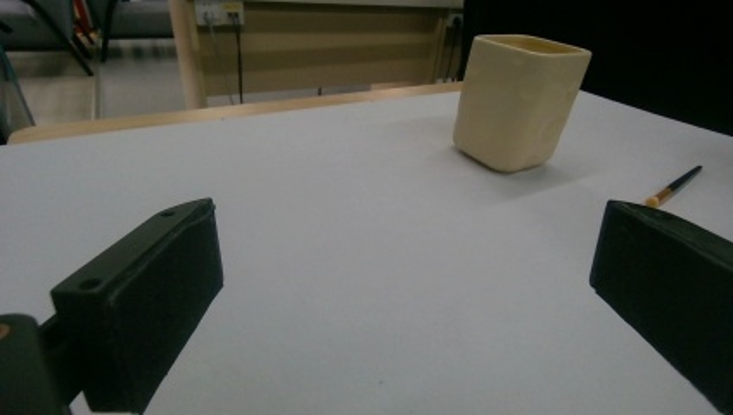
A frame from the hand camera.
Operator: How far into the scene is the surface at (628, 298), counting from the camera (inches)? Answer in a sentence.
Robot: The camera sees the surface at (628, 298) at a depth of 3.3 in.
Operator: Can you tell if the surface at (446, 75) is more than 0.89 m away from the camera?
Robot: Yes
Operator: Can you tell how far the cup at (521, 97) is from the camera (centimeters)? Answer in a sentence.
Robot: The cup at (521, 97) has a depth from the camera of 31.4 cm.
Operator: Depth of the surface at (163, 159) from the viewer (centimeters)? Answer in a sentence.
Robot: The camera sees the surface at (163, 159) at a depth of 33.1 cm.
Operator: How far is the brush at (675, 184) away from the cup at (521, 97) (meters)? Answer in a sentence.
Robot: The straight-line distance between the brush at (675, 184) and the cup at (521, 97) is 0.190 m.
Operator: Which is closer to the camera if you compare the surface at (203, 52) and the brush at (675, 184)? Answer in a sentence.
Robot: Comparing the surface at (203, 52) and the brush at (675, 184), the smaller distance from the camera belongs to the brush at (675, 184).
